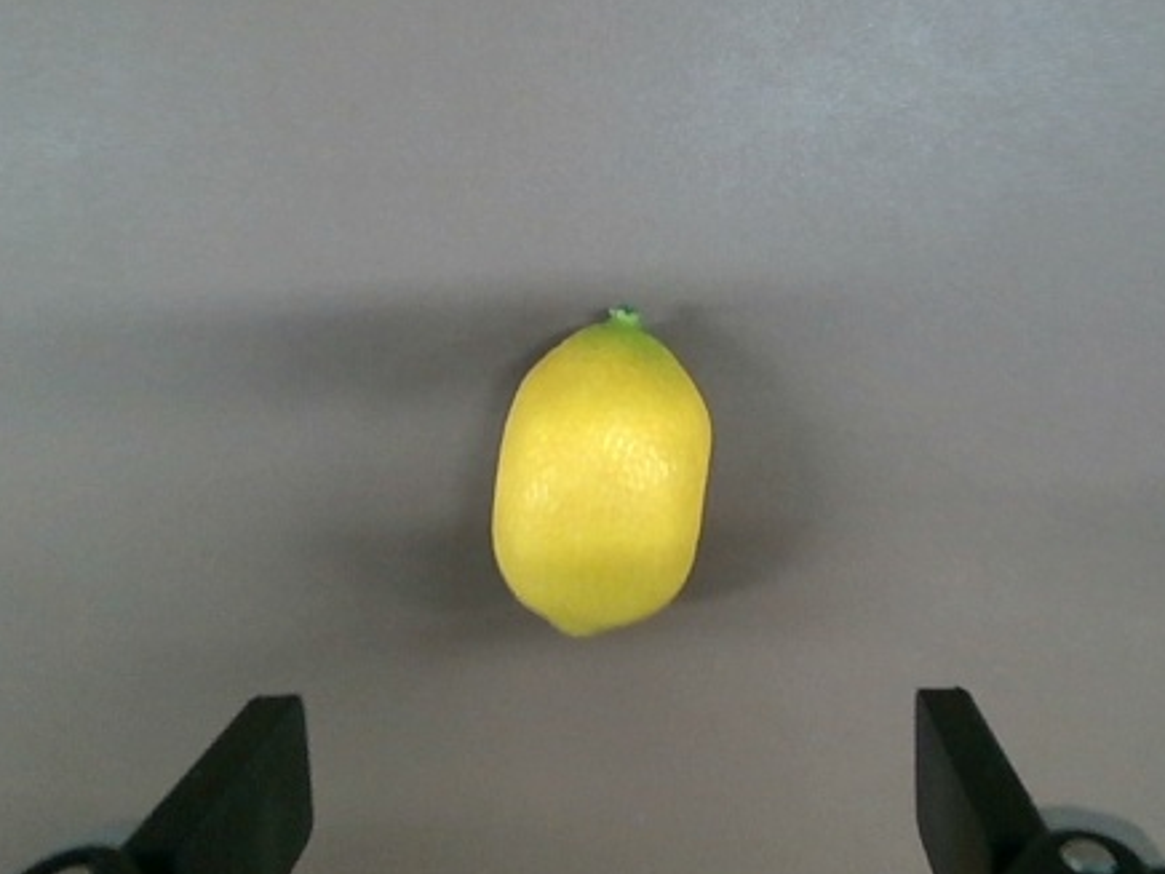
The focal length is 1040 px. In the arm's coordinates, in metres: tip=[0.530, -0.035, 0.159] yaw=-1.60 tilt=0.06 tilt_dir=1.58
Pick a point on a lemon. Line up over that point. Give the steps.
Lemon: pixel (607, 431)
Where the gripper would land: (660, 512)
Error right in the image ≈ -0.014 m
Error up in the image ≈ 0.022 m
Image right, in the arm's axes = (cos(yaw), sin(yaw)) = (cos(-1.60), sin(-1.60)) = (-0.029, -1.000)
Image up, in the arm's axes = (-sin(yaw), cos(yaw)) = (1.000, -0.029)
Move = error right * image right + error up * image up = -0.014 * (-0.029, -1.000) + 0.022 * (1.000, -0.029) = (0.022, 0.013) m
Target = tip + move = (0.530, -0.035) + (0.022, 0.013) = (0.552, -0.022) m
Length of the move = sqrt(0.022^2 + 0.013^2) = 0.026 m
Lined up already (within 0.02 m)? 0.026 >= 0.02, so no
